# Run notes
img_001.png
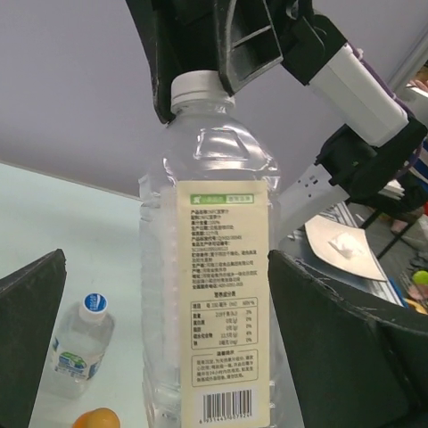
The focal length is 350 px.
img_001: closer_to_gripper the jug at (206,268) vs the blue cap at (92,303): the jug
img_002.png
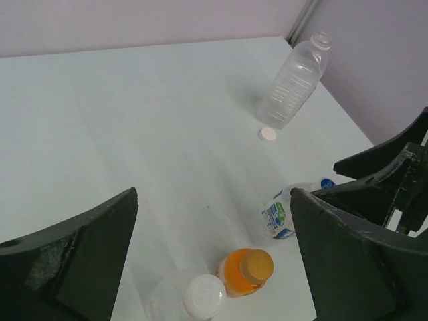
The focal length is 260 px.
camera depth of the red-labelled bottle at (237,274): 357 millimetres
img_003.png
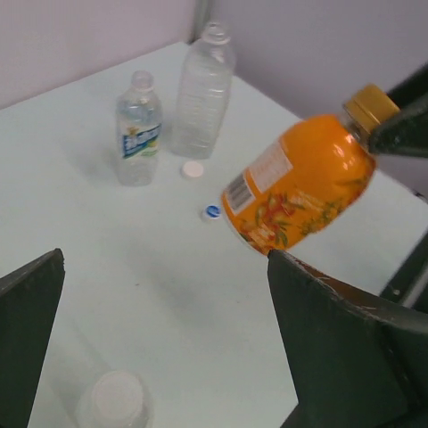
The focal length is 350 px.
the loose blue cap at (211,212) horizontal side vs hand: right
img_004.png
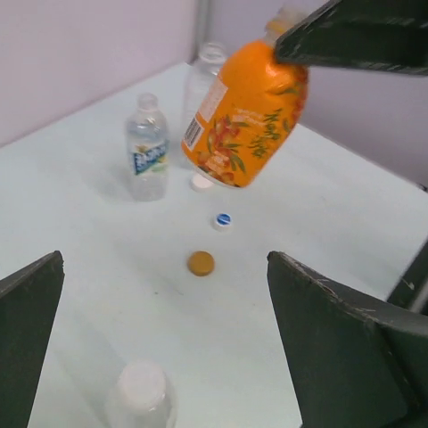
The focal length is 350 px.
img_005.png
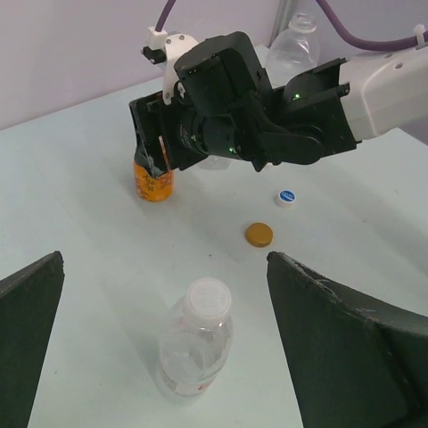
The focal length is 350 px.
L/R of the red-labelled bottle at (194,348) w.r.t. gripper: right
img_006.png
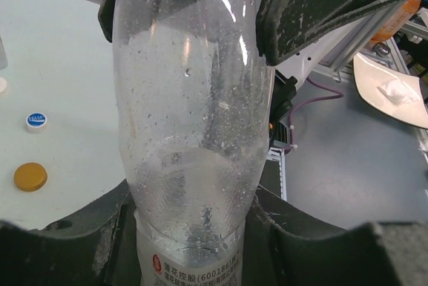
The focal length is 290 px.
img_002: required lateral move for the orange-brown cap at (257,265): right
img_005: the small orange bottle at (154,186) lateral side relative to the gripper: left
